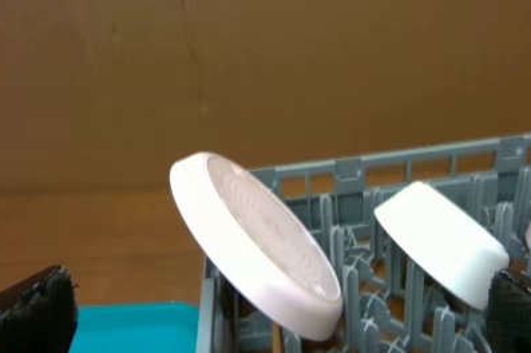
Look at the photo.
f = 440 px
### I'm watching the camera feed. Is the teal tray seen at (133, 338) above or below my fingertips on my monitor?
Below

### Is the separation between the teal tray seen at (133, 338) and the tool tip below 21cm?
No

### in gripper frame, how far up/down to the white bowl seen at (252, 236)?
Down by 11.0cm

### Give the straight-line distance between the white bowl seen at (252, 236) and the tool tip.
19.6cm

